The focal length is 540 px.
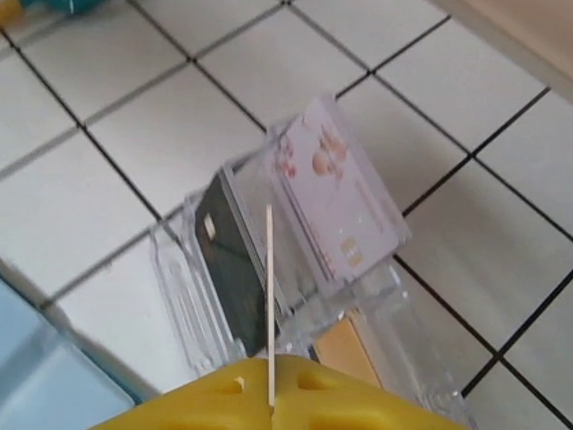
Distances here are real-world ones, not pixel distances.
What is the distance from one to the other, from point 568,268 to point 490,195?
66 millimetres

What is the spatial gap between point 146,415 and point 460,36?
1.452 ft

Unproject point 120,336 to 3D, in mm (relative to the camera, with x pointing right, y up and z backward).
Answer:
(-98, -71, -316)

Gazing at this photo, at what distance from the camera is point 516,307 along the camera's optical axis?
342mm

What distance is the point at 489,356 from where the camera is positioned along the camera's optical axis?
0.33 metres

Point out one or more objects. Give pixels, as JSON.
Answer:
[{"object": "thin credit card", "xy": [270, 287]}]

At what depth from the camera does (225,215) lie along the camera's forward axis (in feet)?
0.92

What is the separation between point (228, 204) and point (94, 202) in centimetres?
12.4

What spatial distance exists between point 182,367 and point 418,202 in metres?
0.19

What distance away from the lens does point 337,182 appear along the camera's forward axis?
0.25 meters

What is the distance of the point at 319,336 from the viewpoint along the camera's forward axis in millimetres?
254

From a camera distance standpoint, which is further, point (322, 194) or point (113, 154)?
point (113, 154)

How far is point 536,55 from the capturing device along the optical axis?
0.44 meters

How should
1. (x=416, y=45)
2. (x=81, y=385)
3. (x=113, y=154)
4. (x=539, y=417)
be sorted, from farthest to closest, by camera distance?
(x=416, y=45), (x=113, y=154), (x=539, y=417), (x=81, y=385)

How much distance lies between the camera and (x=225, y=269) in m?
0.28

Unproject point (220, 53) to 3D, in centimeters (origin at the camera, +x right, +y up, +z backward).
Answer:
(-5.2, 12.7, -41.9)

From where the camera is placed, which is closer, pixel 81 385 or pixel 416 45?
pixel 81 385

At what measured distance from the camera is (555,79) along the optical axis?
1.408 feet
